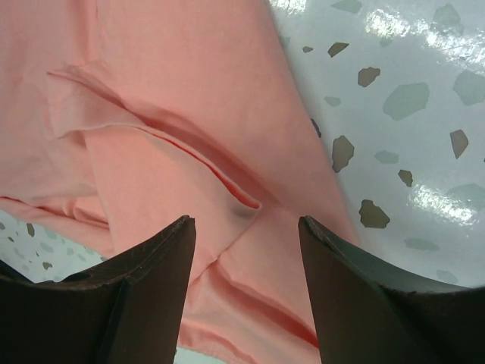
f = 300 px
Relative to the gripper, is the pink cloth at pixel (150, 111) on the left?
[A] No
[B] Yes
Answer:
B
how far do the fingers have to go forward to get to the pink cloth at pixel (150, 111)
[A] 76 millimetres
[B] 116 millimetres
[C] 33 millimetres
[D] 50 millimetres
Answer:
A
